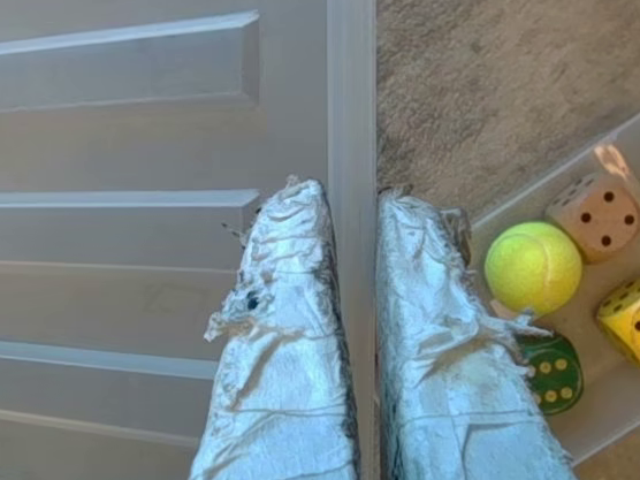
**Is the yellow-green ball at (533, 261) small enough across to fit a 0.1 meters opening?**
Yes.

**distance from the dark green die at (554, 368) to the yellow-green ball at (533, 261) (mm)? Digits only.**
77

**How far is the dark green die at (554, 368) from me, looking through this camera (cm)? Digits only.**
50.8

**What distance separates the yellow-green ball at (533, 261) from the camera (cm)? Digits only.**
49.3

